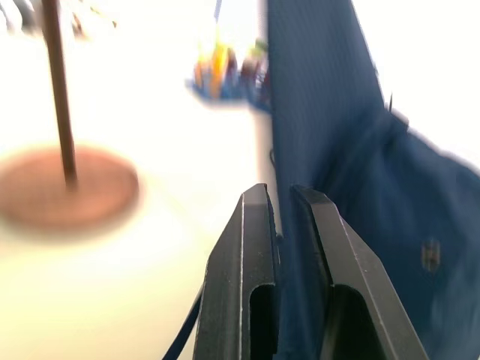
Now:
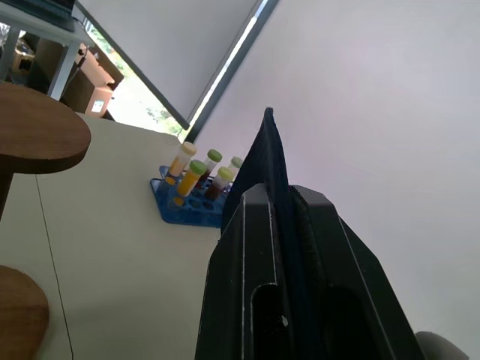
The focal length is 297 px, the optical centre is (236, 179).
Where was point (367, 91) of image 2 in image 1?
out of view
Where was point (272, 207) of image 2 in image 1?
on the gripper
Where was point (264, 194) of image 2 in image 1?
on the gripper
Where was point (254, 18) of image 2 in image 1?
out of view
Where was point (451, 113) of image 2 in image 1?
out of view
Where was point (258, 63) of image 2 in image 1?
out of view
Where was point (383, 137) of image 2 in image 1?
out of view
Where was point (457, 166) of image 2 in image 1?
out of view
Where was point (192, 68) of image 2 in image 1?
out of view
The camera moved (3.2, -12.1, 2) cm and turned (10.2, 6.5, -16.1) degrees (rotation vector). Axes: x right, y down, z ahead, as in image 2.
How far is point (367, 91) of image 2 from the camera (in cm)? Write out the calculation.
Match in image 1: out of view, so can't triangulate
Estimated depth ~ 70.9 cm
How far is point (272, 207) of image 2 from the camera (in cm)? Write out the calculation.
Match in image 1: it moves with the camera, so can't triangulate
Estimated depth ~ 7.6 cm
